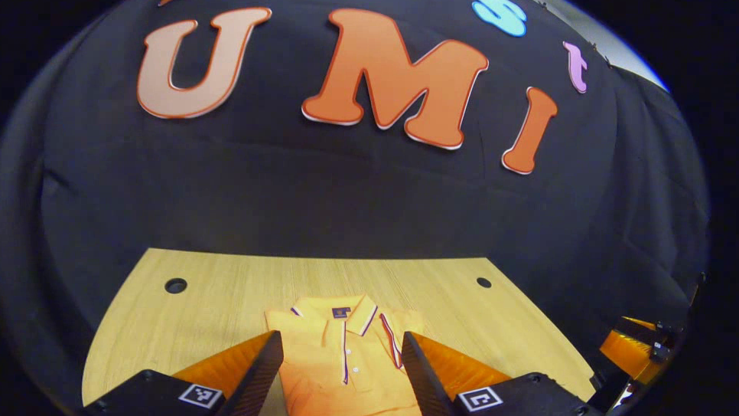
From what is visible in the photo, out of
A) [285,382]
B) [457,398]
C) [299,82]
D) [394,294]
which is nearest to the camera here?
[457,398]

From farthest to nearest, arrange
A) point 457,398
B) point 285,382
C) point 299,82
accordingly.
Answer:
point 299,82 → point 285,382 → point 457,398

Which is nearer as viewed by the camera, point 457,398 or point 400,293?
point 457,398

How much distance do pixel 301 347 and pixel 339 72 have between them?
0.57 metres

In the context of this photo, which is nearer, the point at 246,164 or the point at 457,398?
the point at 457,398

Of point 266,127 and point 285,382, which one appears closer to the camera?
point 285,382

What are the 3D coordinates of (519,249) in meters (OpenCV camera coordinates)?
(0.575, 0.158, 0.793)

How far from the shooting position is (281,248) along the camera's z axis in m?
0.55

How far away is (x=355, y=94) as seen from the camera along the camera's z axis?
41.4 centimetres

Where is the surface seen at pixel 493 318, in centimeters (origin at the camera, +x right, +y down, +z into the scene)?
(32.8, 30.4, 50.9)

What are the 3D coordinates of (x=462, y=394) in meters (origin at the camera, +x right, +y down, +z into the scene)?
(0.039, 0.078, 0.062)

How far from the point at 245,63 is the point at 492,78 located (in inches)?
20.62

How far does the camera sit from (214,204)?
44.3 centimetres

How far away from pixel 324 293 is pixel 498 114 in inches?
25.32

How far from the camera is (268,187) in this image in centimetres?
46.5

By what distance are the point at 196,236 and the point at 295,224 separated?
0.808ft

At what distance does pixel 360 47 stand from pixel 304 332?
2.043 ft

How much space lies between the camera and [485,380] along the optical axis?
7.4 centimetres

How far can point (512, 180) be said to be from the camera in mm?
613

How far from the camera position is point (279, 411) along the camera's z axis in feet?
0.71

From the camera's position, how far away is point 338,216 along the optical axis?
1.803ft

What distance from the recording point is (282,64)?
359mm

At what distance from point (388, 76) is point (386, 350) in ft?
1.93
